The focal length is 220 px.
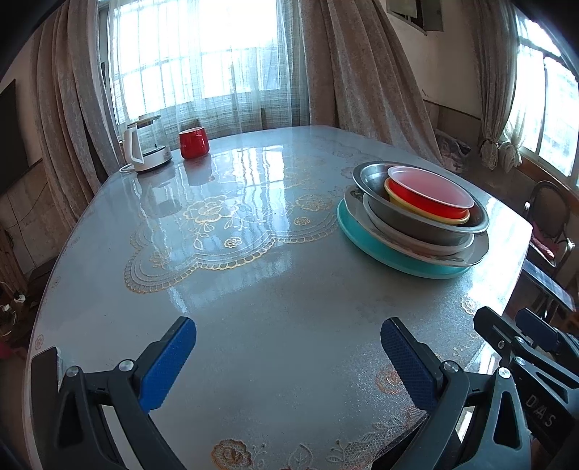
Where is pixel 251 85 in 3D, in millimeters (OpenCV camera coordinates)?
(-189, -875, 910)

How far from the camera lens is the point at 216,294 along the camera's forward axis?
0.659ft

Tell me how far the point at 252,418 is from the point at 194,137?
25.52 inches

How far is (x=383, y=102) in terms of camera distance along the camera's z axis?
2.908ft

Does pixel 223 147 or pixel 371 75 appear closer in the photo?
pixel 223 147

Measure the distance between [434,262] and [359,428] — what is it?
0.15 metres

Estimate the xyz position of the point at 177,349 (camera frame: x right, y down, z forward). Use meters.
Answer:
(-0.051, 0.045, 0.086)

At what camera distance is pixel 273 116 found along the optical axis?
1.06 metres

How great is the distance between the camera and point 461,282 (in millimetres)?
195

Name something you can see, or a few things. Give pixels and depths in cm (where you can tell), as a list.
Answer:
- steel bowl [409,213]: 17.6 cm
- red mug [194,143]: 54.0 cm
- table [253,307]: 19.0 cm
- red bowl [430,188]: 24.3 cm
- yellow bowl [427,213]
- white electric kettle [143,148]

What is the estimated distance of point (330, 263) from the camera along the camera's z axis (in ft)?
0.75

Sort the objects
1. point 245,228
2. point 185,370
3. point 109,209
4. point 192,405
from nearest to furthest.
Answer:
1. point 192,405
2. point 185,370
3. point 245,228
4. point 109,209

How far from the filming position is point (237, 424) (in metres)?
0.11

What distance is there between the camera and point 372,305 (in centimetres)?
18.6

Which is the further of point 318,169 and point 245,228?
point 318,169

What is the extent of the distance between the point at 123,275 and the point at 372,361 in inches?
11.17

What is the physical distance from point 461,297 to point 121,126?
1.32 meters

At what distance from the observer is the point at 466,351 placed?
0.443 feet
